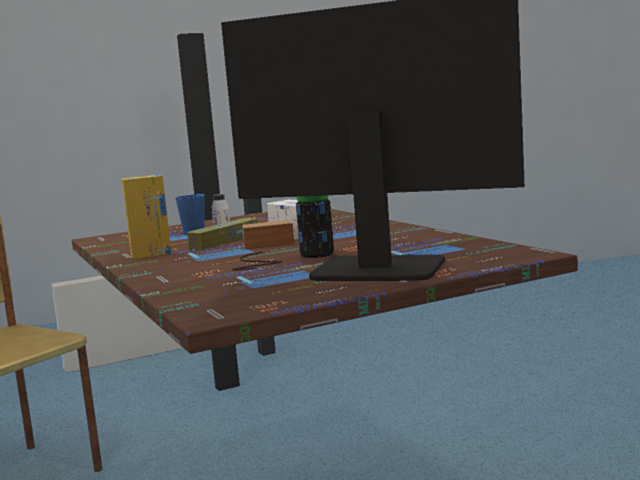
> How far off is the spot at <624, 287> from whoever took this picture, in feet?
14.1 ft.
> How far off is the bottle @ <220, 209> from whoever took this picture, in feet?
6.5 ft.
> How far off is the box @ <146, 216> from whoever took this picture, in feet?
5.5 ft.
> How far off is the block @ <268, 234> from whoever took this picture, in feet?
5.6 ft.
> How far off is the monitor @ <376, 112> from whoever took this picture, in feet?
4.3 ft.
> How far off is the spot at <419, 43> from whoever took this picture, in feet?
4.2 ft.
